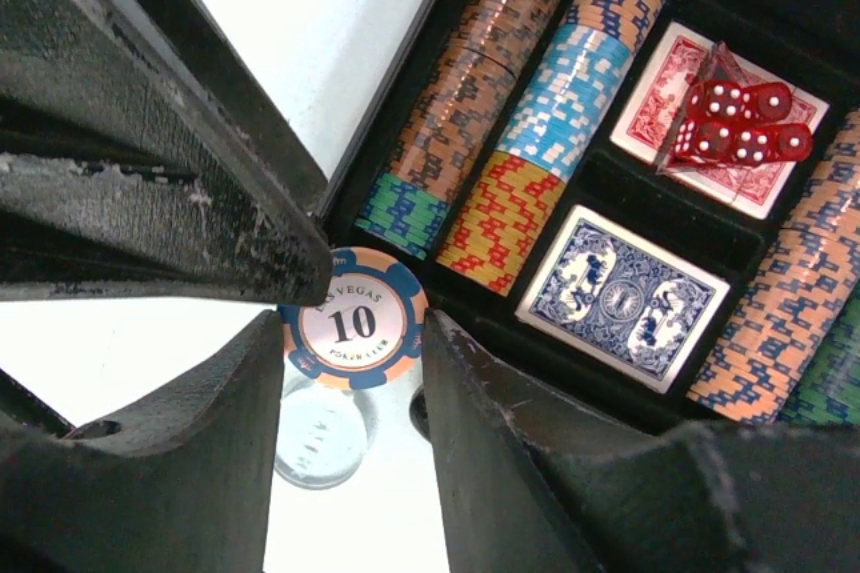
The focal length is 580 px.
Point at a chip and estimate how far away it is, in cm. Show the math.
Location: (351, 336)
Edges: (307, 376), (410, 271)
Span in pixels = sqrt((410 - 307)^2 + (376 - 271)^2) = 147 px
True span ≈ 4.0 cm
Distance = focal length * true span / span in pixels = 580 * 4.0 / 147 = 15.8 cm
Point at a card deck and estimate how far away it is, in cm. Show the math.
Location: (618, 299)
Edges: (544, 259), (696, 340)
Span in pixels = sqrt((696 - 544)^2 + (340 - 259)^2) = 172 px
True span ≈ 9.0 cm
Distance = focal length * true span / span in pixels = 580 * 9.0 / 172 = 30.3 cm
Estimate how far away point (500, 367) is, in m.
0.102
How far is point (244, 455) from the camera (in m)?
0.093
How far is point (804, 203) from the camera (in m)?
0.284
